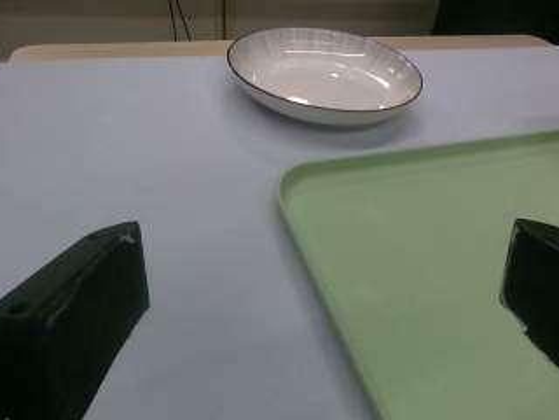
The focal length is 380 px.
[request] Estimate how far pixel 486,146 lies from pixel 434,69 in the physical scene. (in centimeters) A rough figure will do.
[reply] As the crow flies, pixel 434,69 to pixel 486,146 is 17 centimeters.
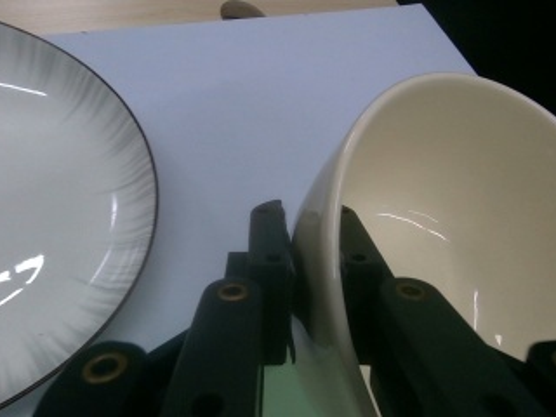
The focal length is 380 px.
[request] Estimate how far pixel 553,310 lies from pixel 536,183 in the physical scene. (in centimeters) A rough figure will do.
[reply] As the crow flies, pixel 536,183 to pixel 553,310 is 4 centimeters.
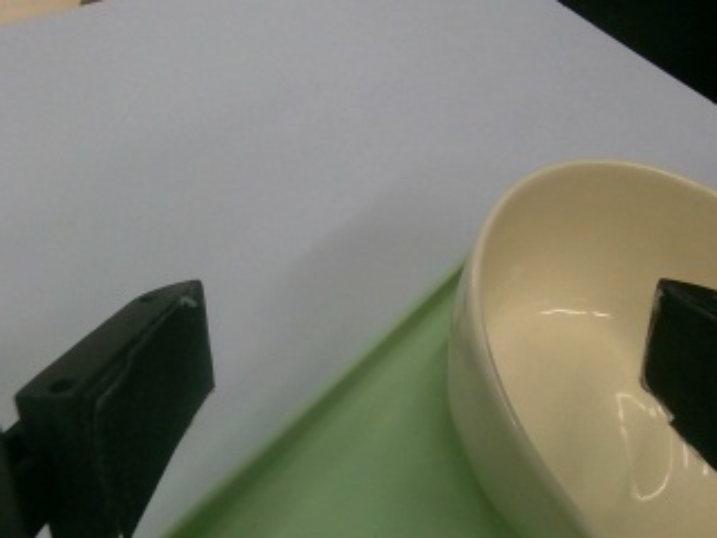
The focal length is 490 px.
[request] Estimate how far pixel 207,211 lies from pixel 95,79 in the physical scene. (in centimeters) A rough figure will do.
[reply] As the crow flies, pixel 95,79 to pixel 207,211 is 8 centimeters.
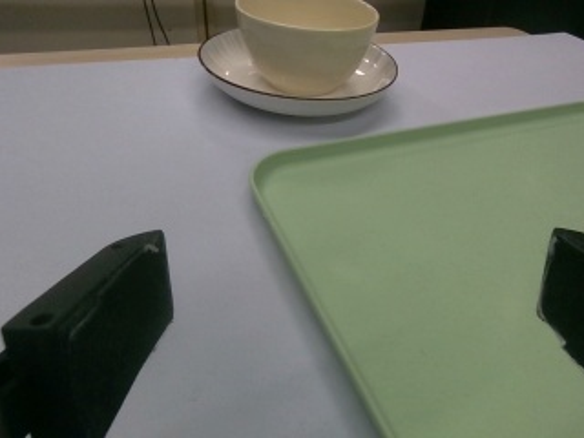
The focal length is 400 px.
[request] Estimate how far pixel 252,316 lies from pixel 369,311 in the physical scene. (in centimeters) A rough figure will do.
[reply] As the crow flies, pixel 369,311 to pixel 252,316 is 6 centimeters.
